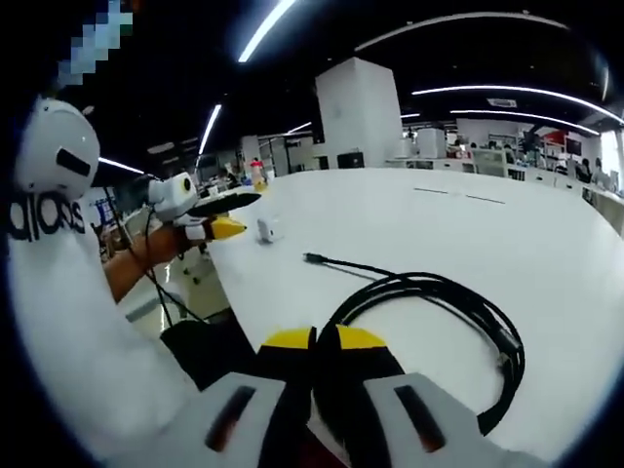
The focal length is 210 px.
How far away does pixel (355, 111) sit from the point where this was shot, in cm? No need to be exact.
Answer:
I'd say 287 cm.
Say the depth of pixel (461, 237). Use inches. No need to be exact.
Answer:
The depth is 10 in.
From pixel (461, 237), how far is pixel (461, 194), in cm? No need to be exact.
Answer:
~31 cm
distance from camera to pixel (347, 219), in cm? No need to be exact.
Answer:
Somewhere near 41 cm.
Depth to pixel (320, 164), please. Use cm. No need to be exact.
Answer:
The depth is 401 cm.
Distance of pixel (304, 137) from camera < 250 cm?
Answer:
No.
